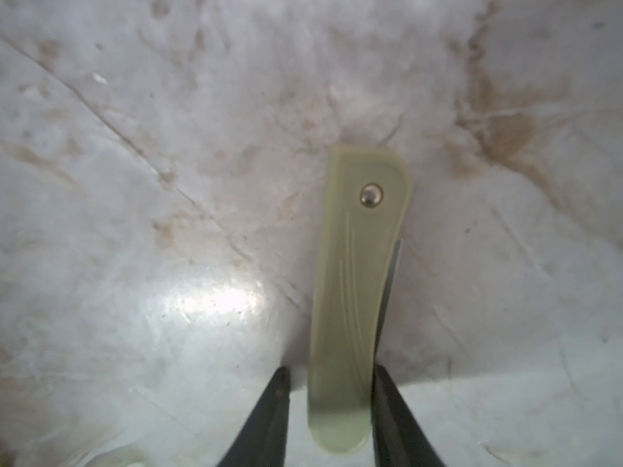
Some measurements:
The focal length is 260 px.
Does this frame include the marble table? yes
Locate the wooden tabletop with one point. No wooden tabletop in view, so I can't say.
